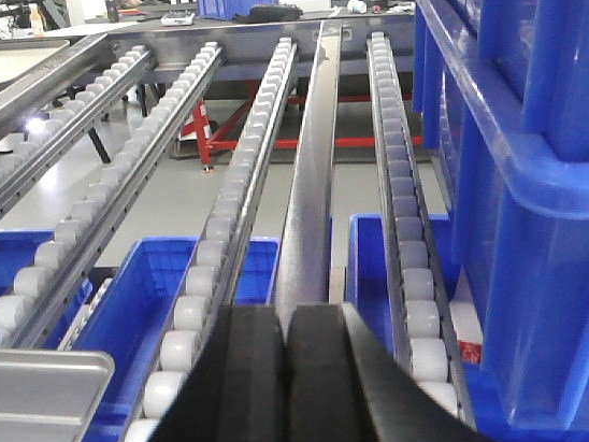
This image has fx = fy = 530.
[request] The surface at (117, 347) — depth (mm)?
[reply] ~1028 mm.
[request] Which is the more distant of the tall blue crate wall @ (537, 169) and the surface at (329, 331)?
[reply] The tall blue crate wall @ (537, 169).
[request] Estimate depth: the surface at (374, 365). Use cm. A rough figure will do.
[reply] ~9 cm.
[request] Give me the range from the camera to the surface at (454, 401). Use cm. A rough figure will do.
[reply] ~33 cm.
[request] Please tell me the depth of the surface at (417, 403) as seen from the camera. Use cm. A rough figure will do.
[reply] ~8 cm.
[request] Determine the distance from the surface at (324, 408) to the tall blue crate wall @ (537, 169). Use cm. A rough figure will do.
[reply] ~17 cm.
